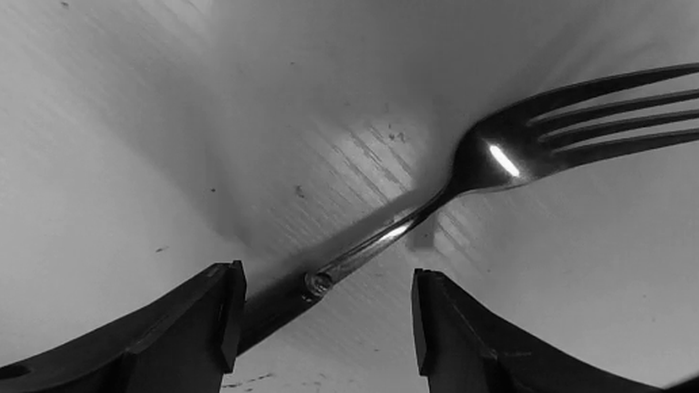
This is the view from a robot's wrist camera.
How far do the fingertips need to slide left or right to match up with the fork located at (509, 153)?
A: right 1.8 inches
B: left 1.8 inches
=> A
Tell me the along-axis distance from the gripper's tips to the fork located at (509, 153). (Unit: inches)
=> 0.5 inches.
